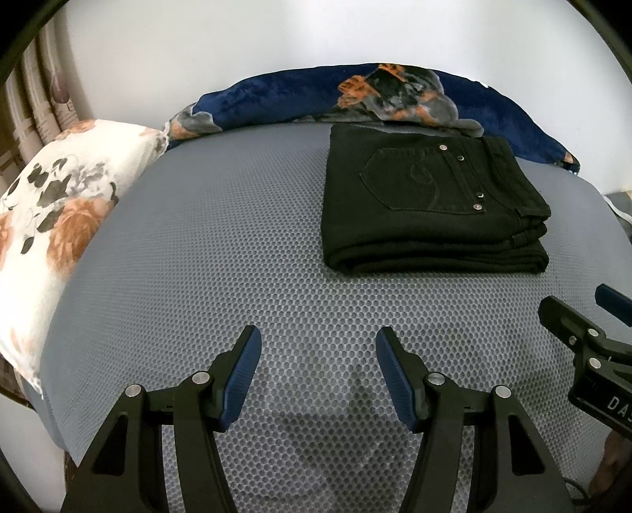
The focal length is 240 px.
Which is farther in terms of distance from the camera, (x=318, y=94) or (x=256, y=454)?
(x=318, y=94)

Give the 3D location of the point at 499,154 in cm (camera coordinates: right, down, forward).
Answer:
(23.7, -14.7, 22.7)

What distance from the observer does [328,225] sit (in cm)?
21.4

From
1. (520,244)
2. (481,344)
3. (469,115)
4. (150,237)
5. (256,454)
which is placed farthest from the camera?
(469,115)

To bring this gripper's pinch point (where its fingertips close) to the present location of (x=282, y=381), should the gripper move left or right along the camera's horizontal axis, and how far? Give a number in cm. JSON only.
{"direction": "left", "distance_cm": 2.5}

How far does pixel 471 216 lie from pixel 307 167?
0.725 ft

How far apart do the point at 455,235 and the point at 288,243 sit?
157 mm

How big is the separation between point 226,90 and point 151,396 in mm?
547

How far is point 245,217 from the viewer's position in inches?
10.52

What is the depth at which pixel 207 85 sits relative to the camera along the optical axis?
422 millimetres

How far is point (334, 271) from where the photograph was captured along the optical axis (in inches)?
8.44

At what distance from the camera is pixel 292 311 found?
7.68 inches

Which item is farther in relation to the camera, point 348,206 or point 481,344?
point 348,206

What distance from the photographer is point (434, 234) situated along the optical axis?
0.19m

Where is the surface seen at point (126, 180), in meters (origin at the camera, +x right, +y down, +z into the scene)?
(-0.390, -0.176, 0.360)

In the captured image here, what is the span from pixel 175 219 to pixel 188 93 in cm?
42.6

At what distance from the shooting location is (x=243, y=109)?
38.5 centimetres

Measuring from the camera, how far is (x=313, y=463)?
12.5cm

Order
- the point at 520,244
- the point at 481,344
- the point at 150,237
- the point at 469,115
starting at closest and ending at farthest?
the point at 481,344, the point at 520,244, the point at 150,237, the point at 469,115

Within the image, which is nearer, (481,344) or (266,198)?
(481,344)

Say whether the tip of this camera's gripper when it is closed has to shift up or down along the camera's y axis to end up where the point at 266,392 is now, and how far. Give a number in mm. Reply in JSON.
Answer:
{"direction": "down", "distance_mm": 57}

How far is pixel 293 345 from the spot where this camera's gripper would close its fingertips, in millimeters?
58

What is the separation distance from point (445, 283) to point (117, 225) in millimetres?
468

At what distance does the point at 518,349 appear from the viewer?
15.1cm

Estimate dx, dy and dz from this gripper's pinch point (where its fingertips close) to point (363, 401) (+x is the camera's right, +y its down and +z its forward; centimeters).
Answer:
(3.2, 5.9, 1.9)

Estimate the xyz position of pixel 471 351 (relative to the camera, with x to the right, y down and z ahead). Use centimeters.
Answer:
(12.4, 6.8, 15.9)

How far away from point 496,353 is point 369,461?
133mm
